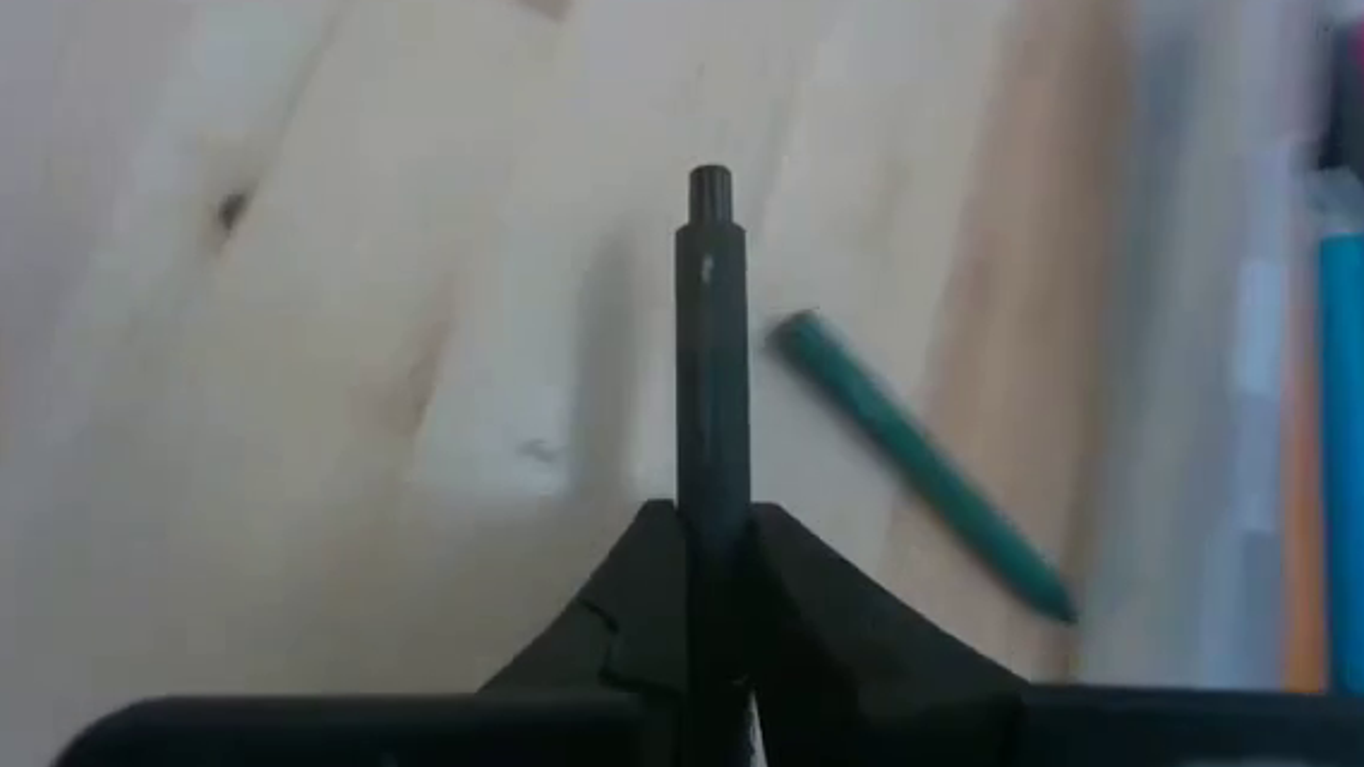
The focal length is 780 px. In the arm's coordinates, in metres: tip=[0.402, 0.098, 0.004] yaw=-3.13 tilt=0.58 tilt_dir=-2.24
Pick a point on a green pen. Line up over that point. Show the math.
Green pen: pixel (916, 463)
Going straight down, the gripper lands at: (656, 523)
Offset right in the picture ≈ 0.049 m
Offset up in the picture ≈ 0.009 m
Picture right, in the arm's axes = (cos(yaw), sin(yaw)) = (cos(-3.13), sin(-3.13)) = (-1.000, -0.012)
Picture up, in the arm's axes = (-sin(yaw), cos(yaw)) = (0.012, -1.000)
Move = offset right × picture right + offset up × picture up = 0.049 × (-1.000, -0.012) + 0.009 × (0.012, -1.000) = (-0.049, -0.010) m
Target = tip + move = (0.402, 0.098) + (-0.049, -0.010) = (0.353, 0.088) m
Distance to move = √((-0.049)² + (-0.010)²) = 0.050 m
Lined up already (within 0.02 m)? 0.050 ≥ 0.02, so no
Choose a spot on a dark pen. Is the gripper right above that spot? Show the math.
Dark pen: pixel (705, 324)
Going straight down, the gripper lands at: (656, 523)
Offset right in the picture ≈ -0.004 m
Offset up in the picture ≈ 0.028 m
Picture right, in the arm's axes = (cos(yaw), sin(yaw)) = (cos(-3.13), sin(-3.13)) = (-1.000, -0.012)
Picture up, in the arm's axes = (-sin(yaw), cos(yaw)) = (0.012, -1.000)
Move = offset right × picture right + offset up × picture up = -0.004 × (-1.000, -0.012) + 0.028 × (0.012, -1.000) = (0.004, -0.028) m
Target = tip + move = (0.402, 0.098) + (0.004, -0.028) = (0.406, 0.070) m
Distance to move = √(0.004² + (-0.028)²) = 0.028 m
Lined up (within 0.02 m)? 0.028 ≥ 0.02, so no
